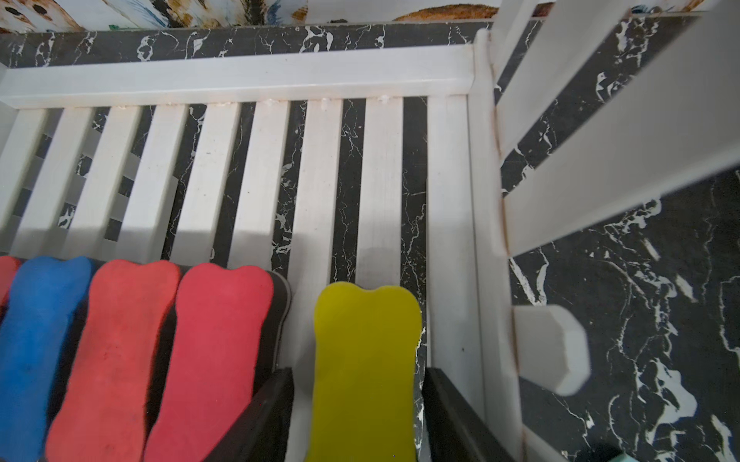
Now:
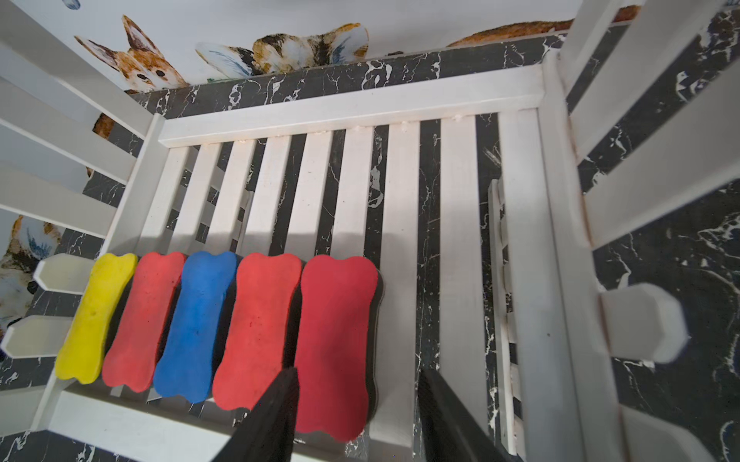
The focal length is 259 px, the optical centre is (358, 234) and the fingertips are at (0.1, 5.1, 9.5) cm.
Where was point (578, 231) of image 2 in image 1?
[495, 238]
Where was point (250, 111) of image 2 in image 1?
[131, 68]
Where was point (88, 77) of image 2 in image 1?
out of view
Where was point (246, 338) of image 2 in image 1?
[97, 375]
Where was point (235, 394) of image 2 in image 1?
[78, 452]
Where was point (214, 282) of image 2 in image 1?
[58, 299]
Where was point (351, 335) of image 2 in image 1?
[236, 366]
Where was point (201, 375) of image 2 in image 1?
[31, 430]
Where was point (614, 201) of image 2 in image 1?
[532, 209]
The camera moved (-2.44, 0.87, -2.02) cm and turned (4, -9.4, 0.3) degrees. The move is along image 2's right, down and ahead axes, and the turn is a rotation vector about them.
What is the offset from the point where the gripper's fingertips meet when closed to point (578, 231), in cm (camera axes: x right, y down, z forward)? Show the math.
Match in image 1: (495, 238)
Lens distortion: small
Without the rotation = (495, 238) rotated by (-4, 9.4, -0.3) degrees = (556, 257)
Parallax in y = 257 − 231 = 26 px
Pixels from centre = 257 − 234 = 23 px
Depth = (focal length × move down − pixels from centre × move ahead) / parallax = (259 × 0.87 − 23 × (-2.02)) / 26 = (225.33 − (-46.46)) / 26 = 271.79 / 26 = 10.5 cm
Right of the camera = (x − centre x) × depth / focal length = (578 − 358) × 10.5 / 259 = 8.9 cm
Down from the camera = (y − centre y) × depth / focal length = (231 − 234) × 10.5 / 259 = -0.1 cm
Offset = (right, down, depth) − fingertips = (8.9, -0.1, 10.5) − (0.1, 5.1, 9.5) = (8.8, -5.2, 1.0) cm
Between the fingers? no
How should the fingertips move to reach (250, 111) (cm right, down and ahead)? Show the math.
Match in image 1: (131, 68)
Lens distortion: small
Without the rotation = (131, 68) rotated by (-4, 9.4, -0.3) degrees = (203, 110)
Parallax in x = 203 − 250 = -47 px
Pixels from centre = 203 − 358 = -155 px
Depth = (focal length × move right − pixels from centre × move ahead) / parallax = (259 × (-2.44) − (-155) × (-2.02)) / (-47) = (-631.96 − 313.1) / (-47) = -945.06 / (-47) = 20.1 cm
Right of the camera ≈ -8.4 cm
Down from the camera ≈ -8.9 cm
Offset = (right, down, depth) − fingertips = (-8.4, -8.9, 20.1) − (0.1, 5.1, 9.5) = (-8.5, -14.0, 10.6) cm
Between the fingers? no
